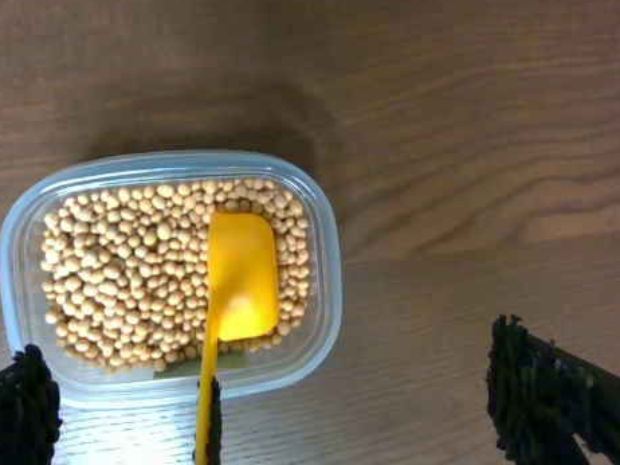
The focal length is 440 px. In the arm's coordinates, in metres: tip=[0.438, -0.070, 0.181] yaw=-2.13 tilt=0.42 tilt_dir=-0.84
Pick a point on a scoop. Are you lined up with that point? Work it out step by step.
Scoop: at (240, 251)
Where the gripper would land: (227, 289)
Error right in the image ≈ 0.006 m
Error up in the image ≈ 0.017 m
Image right, in the arm's axes = (cos(yaw), sin(yaw)) = (cos(-2.13), sin(-2.13)) = (-0.531, -0.848)
Image up, in the arm's axes = (-sin(yaw), cos(yaw)) = (0.848, -0.531)
Move = error right × image right + error up × image up = 0.006 × (-0.531, -0.848) + 0.017 × (0.848, -0.531) = (0.011, -0.014) m
Target = tip + move = (0.438, -0.070) + (0.011, -0.014) = (0.449, -0.084) m
Distance to move = √(0.011² + (-0.014)²) = 0.018 m
Lined up (within 0.02 m)? 0.018 < 0.02, so yes
